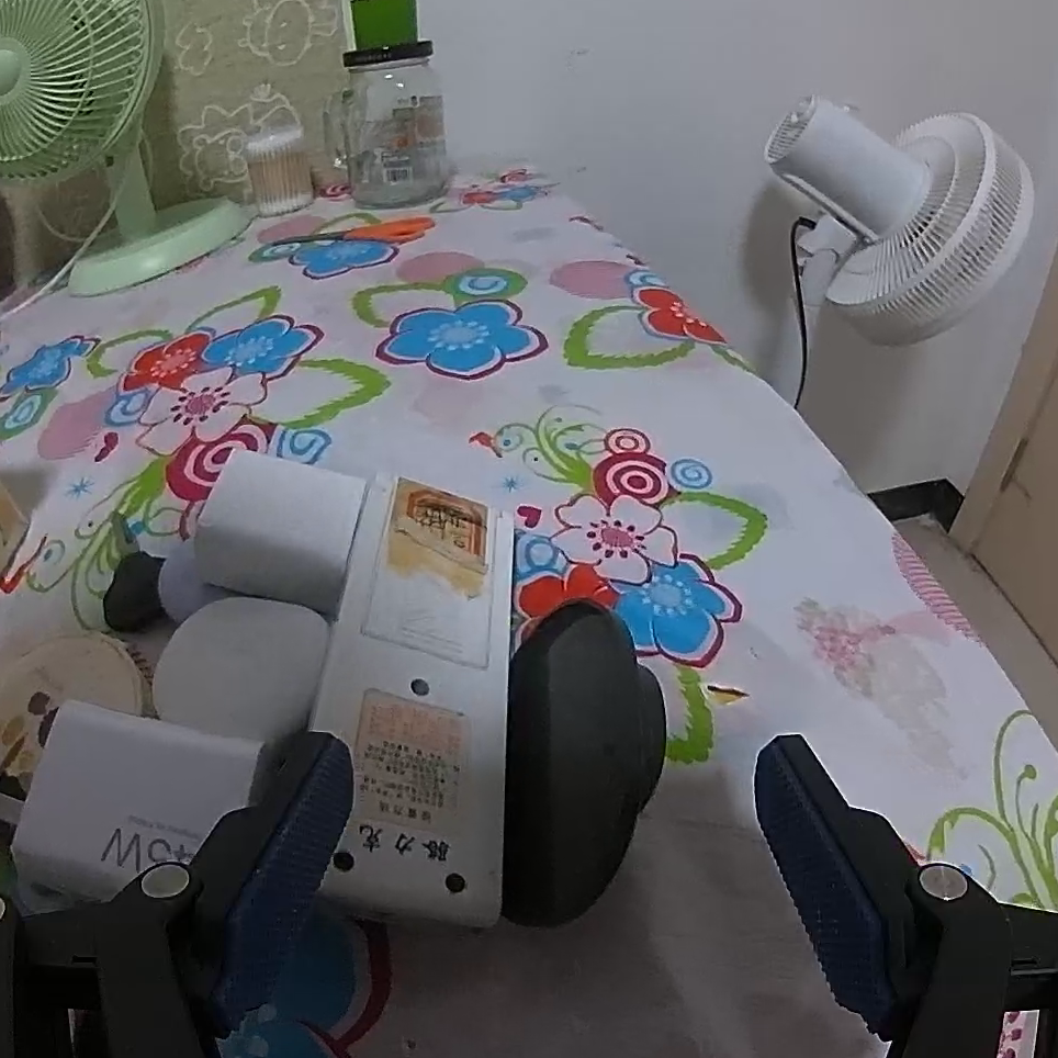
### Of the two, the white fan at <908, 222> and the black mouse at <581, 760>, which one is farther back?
the white fan

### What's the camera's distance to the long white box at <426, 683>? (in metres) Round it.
0.15 m

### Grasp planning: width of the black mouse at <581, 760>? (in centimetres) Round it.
3 cm

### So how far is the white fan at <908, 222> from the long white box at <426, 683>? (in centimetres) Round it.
65 cm

